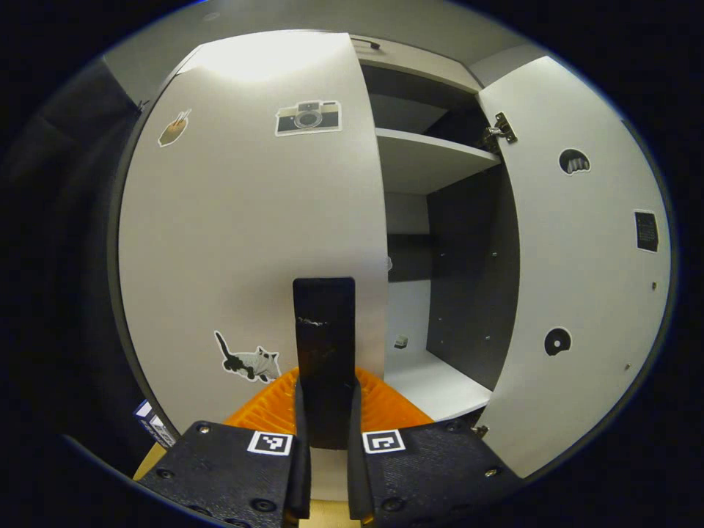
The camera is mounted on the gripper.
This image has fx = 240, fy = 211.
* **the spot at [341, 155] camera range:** 5.8 inches
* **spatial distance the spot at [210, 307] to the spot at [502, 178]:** 15.9 inches
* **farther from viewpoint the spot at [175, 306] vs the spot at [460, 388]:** the spot at [460, 388]
